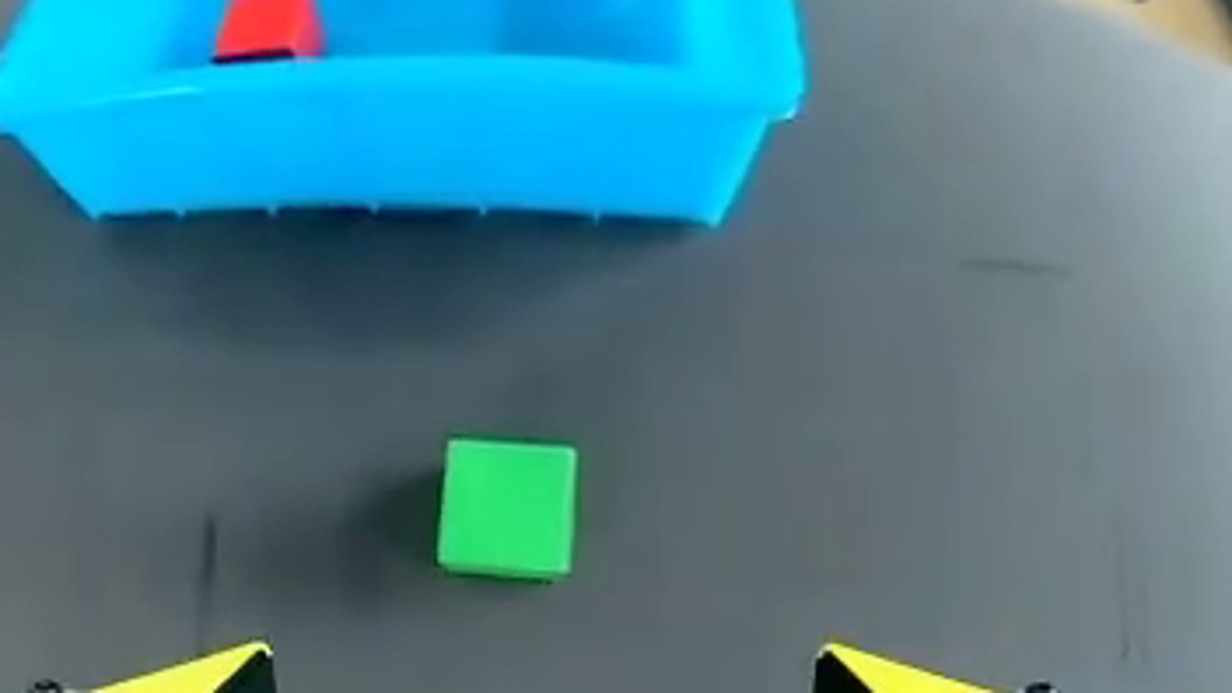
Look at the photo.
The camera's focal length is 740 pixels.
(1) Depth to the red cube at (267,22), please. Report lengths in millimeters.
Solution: The camera is 207 millimeters from the red cube at (267,22).
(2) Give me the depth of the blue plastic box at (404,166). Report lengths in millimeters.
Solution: Roughly 197 millimeters.
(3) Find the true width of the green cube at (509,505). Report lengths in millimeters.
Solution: That'd be about 32 millimeters.
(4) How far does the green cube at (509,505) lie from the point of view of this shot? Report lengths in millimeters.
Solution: Roughly 170 millimeters from the viewpoint.
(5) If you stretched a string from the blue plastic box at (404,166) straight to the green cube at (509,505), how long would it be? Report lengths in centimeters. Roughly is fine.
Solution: Roughly 10 centimeters in a straight line.
